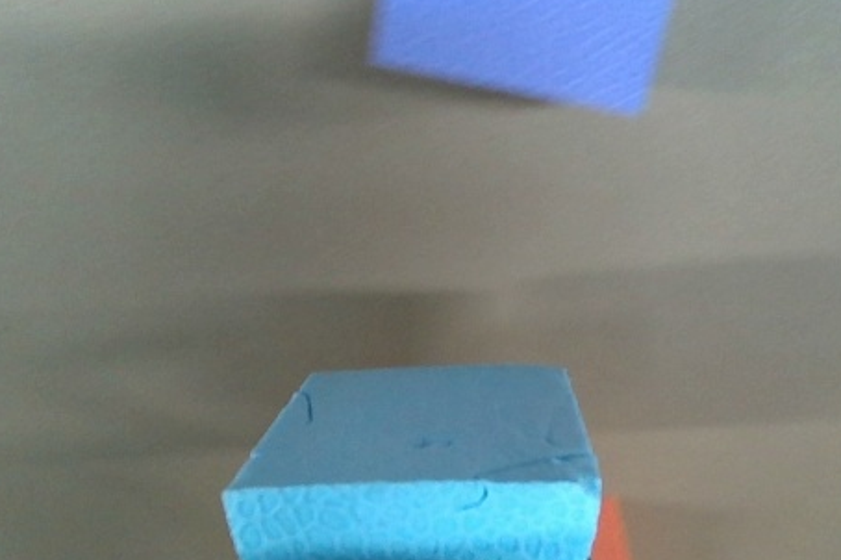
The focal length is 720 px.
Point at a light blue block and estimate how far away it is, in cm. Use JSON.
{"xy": [412, 512], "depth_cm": 10.9}
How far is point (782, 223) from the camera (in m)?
0.24
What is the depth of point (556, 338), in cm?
26.1
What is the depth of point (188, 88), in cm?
22.7
